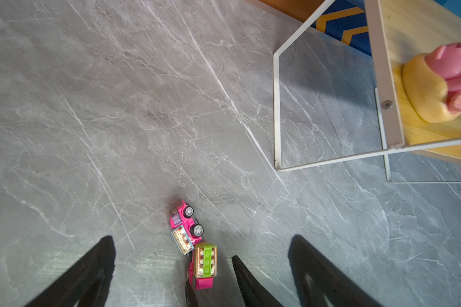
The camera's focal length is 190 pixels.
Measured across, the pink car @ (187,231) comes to 3.1 centimetres.
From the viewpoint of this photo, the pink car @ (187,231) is 21.5 centimetres away.
